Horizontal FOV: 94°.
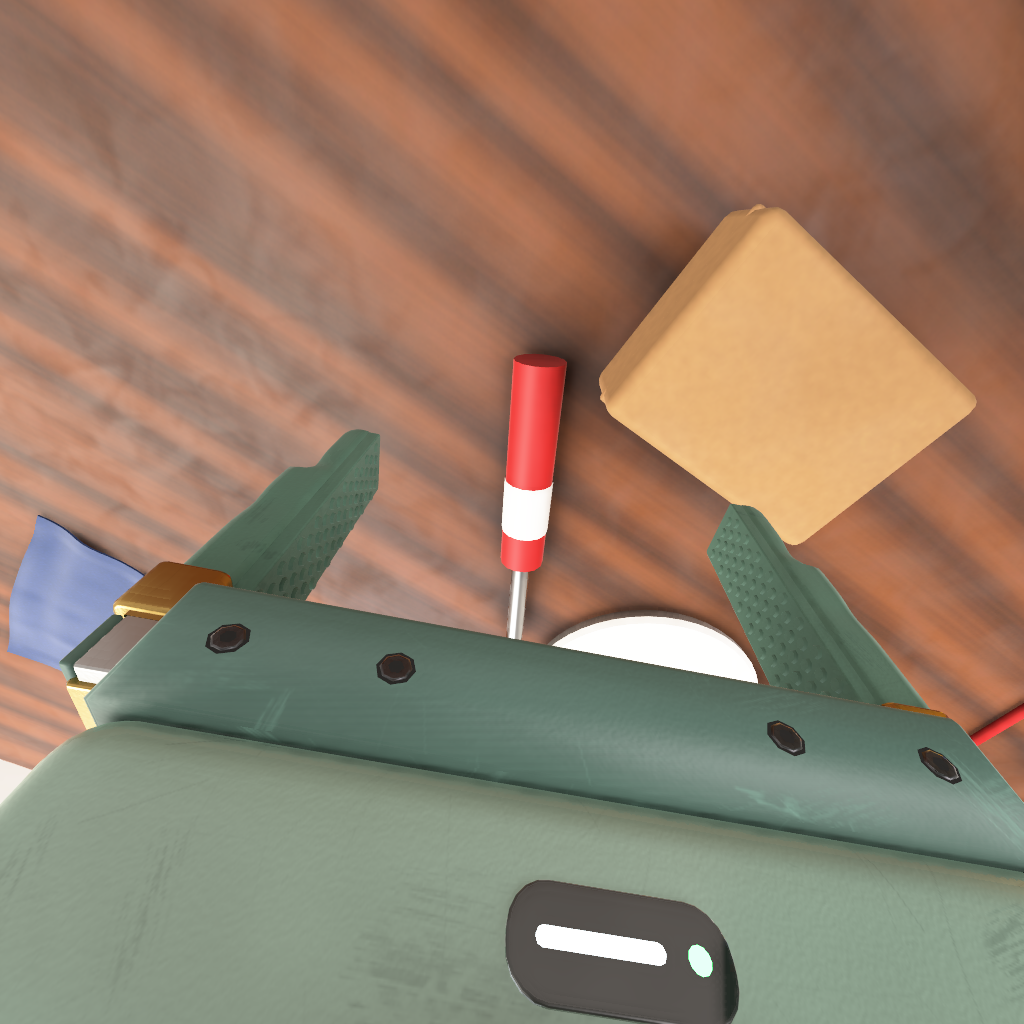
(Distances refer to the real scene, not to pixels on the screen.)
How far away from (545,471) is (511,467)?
2.0cm

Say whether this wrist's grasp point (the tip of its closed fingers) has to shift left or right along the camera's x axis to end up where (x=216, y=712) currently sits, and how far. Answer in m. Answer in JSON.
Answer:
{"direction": "left", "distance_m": 0.044}

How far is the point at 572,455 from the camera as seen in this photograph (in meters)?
0.288

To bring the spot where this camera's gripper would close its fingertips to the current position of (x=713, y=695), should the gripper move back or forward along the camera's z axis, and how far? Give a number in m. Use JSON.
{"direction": "back", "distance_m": 0.088}

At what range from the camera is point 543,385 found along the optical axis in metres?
0.239

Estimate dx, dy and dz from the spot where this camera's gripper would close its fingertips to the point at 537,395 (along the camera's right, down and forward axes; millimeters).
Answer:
(1, -55, 90)

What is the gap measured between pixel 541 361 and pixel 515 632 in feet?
0.636

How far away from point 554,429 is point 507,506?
56mm

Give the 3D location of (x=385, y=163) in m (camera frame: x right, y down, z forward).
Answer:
(-0.059, -0.162, 0.219)

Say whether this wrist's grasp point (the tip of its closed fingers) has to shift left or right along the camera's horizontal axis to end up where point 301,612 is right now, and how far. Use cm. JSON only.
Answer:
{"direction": "left", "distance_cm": 4.1}

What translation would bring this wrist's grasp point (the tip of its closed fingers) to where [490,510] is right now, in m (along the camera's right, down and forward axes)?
(-0.027, 0.004, 0.160)

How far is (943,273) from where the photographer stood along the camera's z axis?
22.6 centimetres

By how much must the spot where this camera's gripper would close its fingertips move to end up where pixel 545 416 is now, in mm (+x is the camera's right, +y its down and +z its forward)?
(5, -45, 97)

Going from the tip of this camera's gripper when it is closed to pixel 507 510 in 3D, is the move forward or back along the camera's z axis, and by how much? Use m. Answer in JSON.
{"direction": "forward", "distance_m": 0.133}

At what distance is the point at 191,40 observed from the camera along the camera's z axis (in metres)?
0.201

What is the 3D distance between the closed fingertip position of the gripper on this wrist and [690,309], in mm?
92

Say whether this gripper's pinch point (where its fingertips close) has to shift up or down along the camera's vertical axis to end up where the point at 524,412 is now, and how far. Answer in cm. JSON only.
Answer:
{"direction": "up", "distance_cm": 4.7}

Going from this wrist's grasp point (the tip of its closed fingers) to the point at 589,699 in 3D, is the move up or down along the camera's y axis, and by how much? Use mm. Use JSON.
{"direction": "down", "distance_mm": 29}

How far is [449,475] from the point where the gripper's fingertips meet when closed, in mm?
159

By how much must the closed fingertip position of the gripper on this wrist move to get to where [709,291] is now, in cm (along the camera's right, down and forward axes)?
(5.9, -7.5, 1.9)
